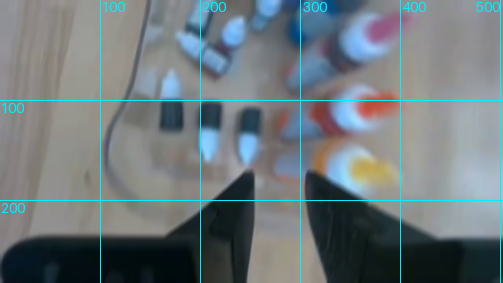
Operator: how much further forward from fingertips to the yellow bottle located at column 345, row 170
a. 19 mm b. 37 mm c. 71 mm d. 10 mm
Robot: b
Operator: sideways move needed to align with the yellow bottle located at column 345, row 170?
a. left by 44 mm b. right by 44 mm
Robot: b
